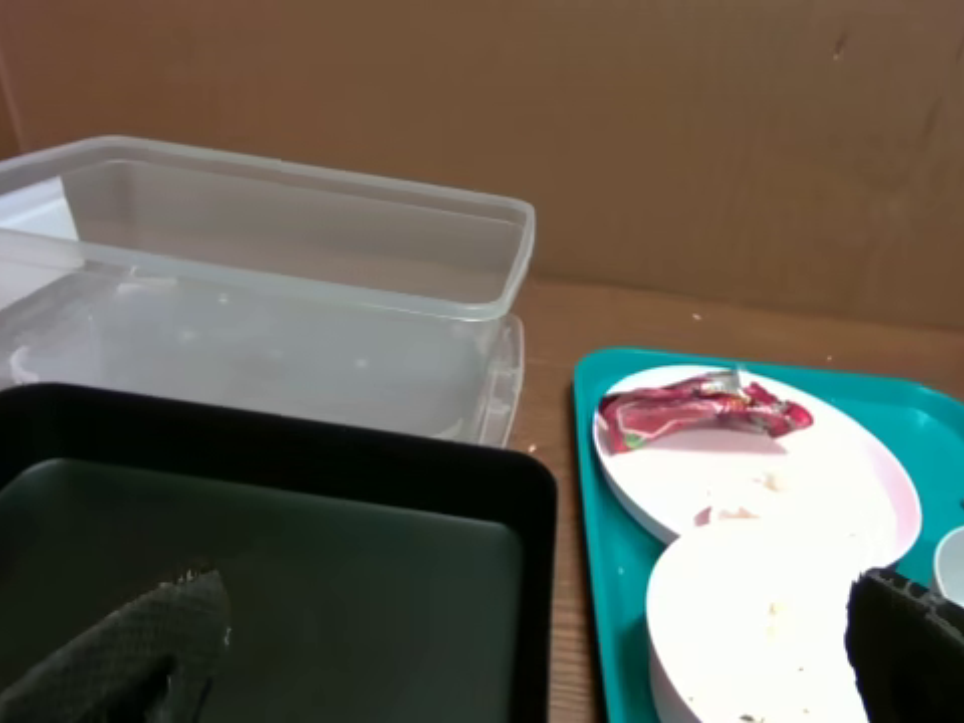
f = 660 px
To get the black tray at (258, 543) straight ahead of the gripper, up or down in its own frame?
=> down
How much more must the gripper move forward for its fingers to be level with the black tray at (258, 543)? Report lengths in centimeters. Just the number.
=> 16.1
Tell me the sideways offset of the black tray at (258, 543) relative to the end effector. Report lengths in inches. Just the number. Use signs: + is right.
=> -5.1
